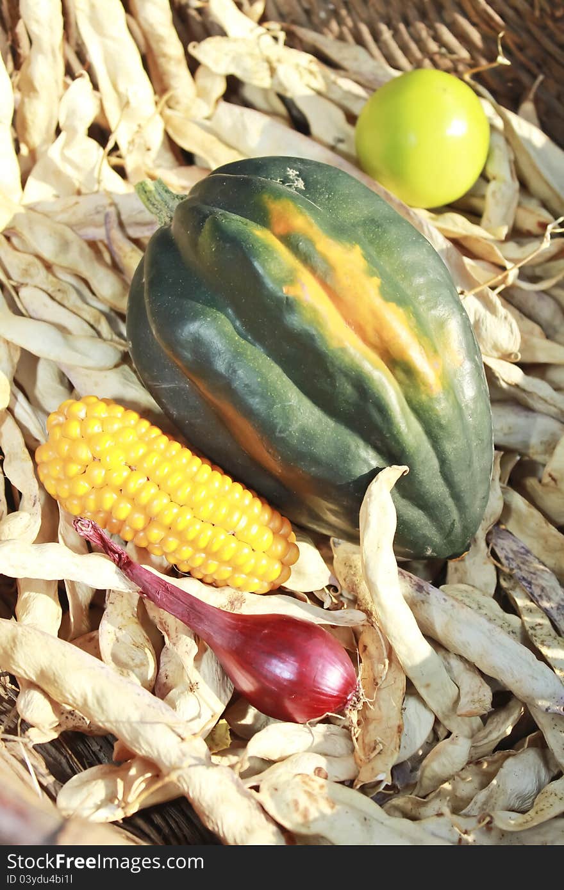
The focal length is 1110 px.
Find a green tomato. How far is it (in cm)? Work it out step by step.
Location: (423, 138)
Edges: (406, 74), (441, 204)
Size in the image = √((441 - 406)² + (204 - 74)²) = 135 px
Actual size ≈ 5.6 cm
Depth = focal length · actual size / size in the image = 1110 · 5.6 / 135 = 46.0 cm
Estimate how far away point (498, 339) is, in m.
0.438
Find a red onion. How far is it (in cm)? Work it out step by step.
Location: (253, 645)
Edges: (74, 524), (349, 703)
Size in the image = √((349 - 74)² + (703 - 524)²) = 328 px
Actual size ≈ 10.8 cm
Depth = focal length · actual size / size in the image = 1110 · 10.8 / 328 = 36.5 cm
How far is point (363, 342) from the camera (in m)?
0.360
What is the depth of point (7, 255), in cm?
43.2
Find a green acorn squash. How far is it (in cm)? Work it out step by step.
Location: (315, 353)
Edges: (184, 200), (472, 534)
Size in the image = √((472 - 184)² + (534 - 200)²) = 441 px
Actual size ≈ 14.7 cm
Depth = focal length · actual size / size in the image = 1110 · 14.7 / 441 = 37.0 cm
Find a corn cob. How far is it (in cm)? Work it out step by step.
Location: (162, 497)
Edges: (48, 427), (289, 572)
Size in the image = √((289 - 48)² + (572 - 427)²) = 281 px
Actual size ≈ 9.6 cm
Depth = focal length · actual size / size in the image = 1110 · 9.6 / 281 = 37.9 cm
